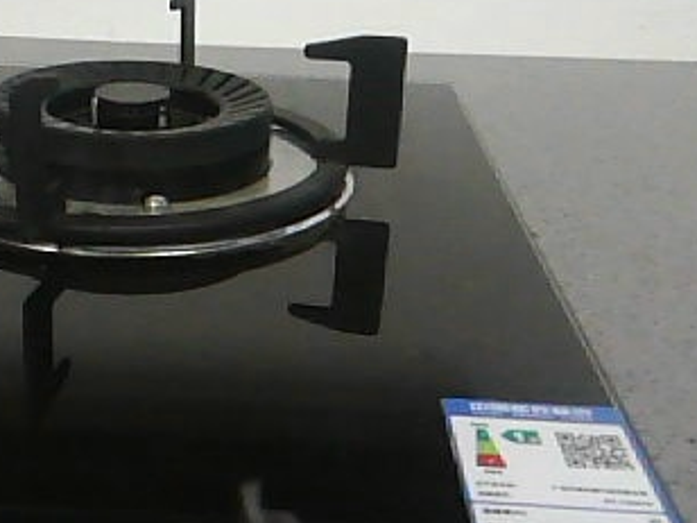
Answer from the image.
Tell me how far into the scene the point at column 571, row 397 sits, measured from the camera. 11.7 in.
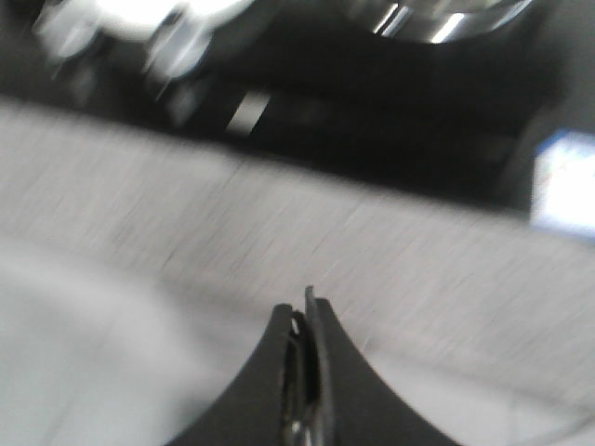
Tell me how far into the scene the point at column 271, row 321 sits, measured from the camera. 3.9 in.
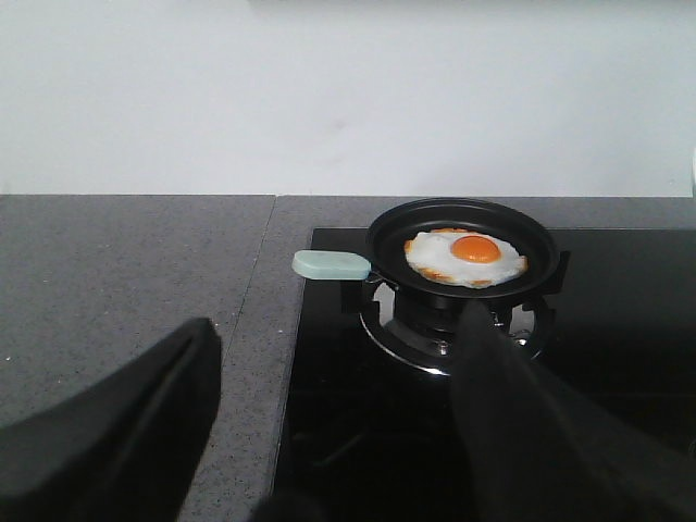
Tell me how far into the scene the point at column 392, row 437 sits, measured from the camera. 15.7 in.
